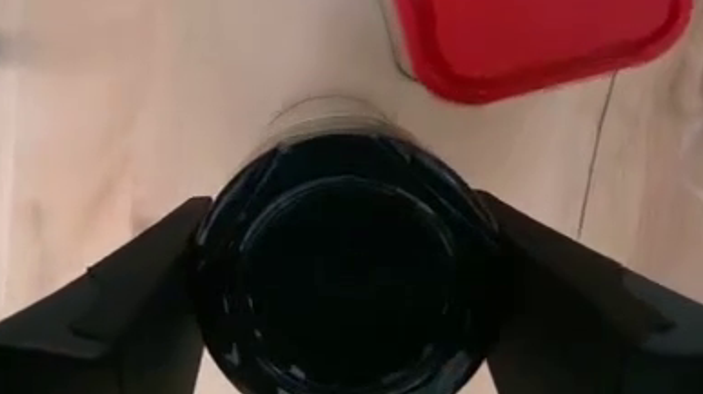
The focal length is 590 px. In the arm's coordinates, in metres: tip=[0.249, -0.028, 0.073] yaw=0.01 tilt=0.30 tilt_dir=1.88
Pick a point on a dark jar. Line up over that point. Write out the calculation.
Dark jar: at (347, 273)
Spot straight below the gripper: (340, 226)
Offset right in the picture: about 0.001 m
Offset up in the picture: about -0.001 m
Picture right, in the arm's axes = (cos(yaw), sin(yaw)) = (cos(0.01), sin(0.01)) = (1.000, 0.010)
Picture up, in the arm's axes = (-sin(yaw), cos(yaw)) = (-0.010, 1.000)
Move = offset right * picture right + offset up * picture up = 0.001 * (1.000, 0.010) + (-0.001) * (-0.010, 1.000) = (0.001, -0.001) m
Target = tip + move = (0.249, -0.028) + (0.001, -0.001) = (0.250, -0.029) m
Length of the move = sqrt(0.001^2 + (-0.001)^2) = 0.001 m
Lined up already (within 0.02 m)? 0.001 < 0.02, so yes
